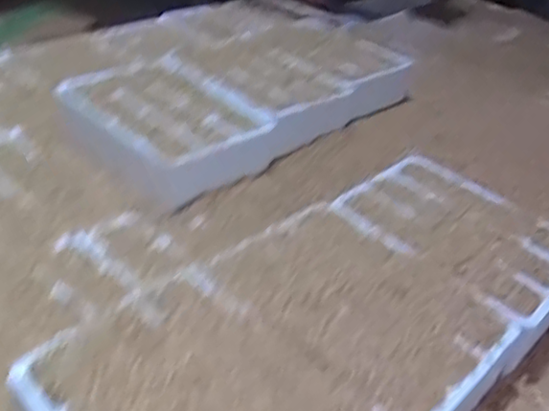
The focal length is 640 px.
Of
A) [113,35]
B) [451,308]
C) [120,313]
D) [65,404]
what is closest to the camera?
[65,404]

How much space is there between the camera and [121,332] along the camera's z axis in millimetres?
507

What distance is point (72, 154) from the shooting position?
2.831ft

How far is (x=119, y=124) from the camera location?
0.815 metres

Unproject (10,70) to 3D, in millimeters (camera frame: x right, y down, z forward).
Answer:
(-442, -226, 1066)

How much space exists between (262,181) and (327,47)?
42.5cm

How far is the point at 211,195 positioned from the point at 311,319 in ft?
0.959

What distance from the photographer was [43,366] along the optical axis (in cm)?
47.1

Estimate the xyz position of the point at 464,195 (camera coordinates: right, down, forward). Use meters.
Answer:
(0.227, -0.011, 0.771)

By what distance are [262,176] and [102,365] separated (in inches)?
17.34

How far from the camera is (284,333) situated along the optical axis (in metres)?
0.535

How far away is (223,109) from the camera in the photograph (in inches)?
35.31

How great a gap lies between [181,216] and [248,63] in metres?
0.363

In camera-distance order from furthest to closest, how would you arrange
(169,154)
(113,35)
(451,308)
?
(113,35) → (169,154) → (451,308)

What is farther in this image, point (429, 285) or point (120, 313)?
point (429, 285)

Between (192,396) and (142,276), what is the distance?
0.249 meters

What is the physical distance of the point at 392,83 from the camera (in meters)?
1.111

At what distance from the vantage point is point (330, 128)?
98.1 cm

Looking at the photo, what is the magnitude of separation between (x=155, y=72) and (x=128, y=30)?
41.1 cm

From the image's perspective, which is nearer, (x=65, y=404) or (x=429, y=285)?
(x=65, y=404)

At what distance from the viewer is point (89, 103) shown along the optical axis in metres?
0.842

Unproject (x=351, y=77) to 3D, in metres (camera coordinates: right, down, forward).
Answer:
(0.127, -0.212, 1.061)

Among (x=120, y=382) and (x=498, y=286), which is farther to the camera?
(x=498, y=286)
